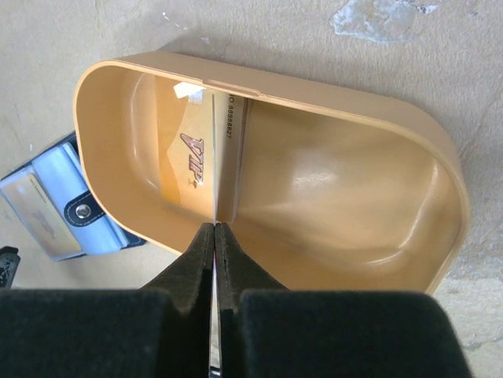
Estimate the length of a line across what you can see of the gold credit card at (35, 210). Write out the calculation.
Real size ≈ 8.7 cm
Edge pixels: (15, 179), (64, 255)
Size in the image = sqrt((64 - 15)^2 + (255 - 179)^2) = 90 px
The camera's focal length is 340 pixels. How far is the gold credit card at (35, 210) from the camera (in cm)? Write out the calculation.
Depth = focal length * real size / size in the image = 340 * 8.7 / 90 = 32.9 cm
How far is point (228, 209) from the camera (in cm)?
19.8
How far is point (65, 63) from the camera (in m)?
0.234
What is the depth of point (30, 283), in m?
0.457
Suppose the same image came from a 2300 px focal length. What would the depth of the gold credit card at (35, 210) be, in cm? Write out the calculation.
Depth = focal length * real size / size in the image = 2300 * 8.7 / 90 = 222.3 cm
